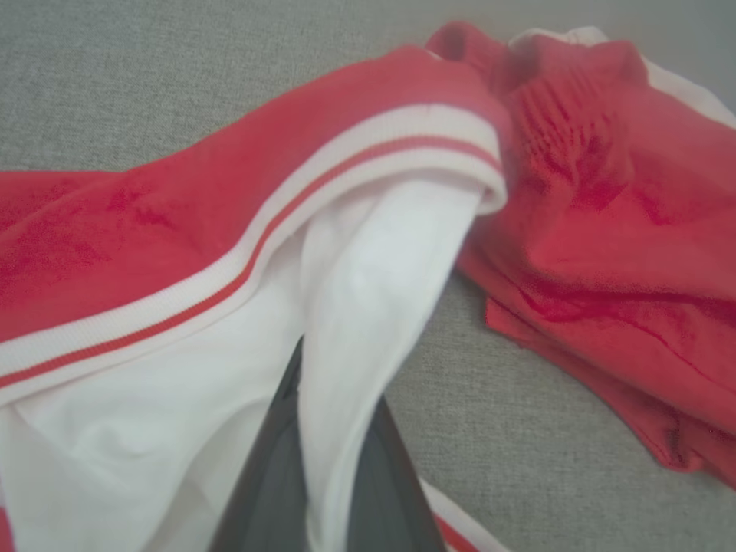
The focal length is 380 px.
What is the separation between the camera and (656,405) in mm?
144

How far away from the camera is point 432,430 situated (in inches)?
4.99

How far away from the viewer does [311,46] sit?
18.0 cm

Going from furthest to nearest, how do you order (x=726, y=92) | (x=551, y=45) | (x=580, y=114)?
1. (x=726, y=92)
2. (x=551, y=45)
3. (x=580, y=114)

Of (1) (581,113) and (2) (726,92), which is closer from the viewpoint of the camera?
(1) (581,113)

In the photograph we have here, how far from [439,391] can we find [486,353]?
2.3 cm

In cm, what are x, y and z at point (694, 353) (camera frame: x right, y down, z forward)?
(10.1, 2.4, 12.4)

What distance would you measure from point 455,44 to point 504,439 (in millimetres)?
159

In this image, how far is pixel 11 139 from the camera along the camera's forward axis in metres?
0.128

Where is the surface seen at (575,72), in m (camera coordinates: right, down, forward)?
(0.063, -0.062, 0.126)

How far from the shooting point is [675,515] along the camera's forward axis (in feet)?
0.457

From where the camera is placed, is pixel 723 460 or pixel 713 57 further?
pixel 713 57

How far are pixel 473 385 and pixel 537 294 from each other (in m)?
0.038

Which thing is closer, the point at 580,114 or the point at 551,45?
the point at 580,114

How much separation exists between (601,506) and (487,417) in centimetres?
5.0

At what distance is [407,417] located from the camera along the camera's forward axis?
0.414 feet

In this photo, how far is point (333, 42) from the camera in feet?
0.602

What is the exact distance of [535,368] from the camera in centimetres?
14.4

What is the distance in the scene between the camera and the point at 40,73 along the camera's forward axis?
14.3 cm

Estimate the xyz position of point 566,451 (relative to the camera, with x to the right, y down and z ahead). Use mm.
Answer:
(70, 62, 136)

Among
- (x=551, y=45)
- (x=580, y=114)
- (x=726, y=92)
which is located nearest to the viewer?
(x=580, y=114)

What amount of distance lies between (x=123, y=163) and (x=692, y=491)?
0.808ft

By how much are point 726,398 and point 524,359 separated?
0.059 meters
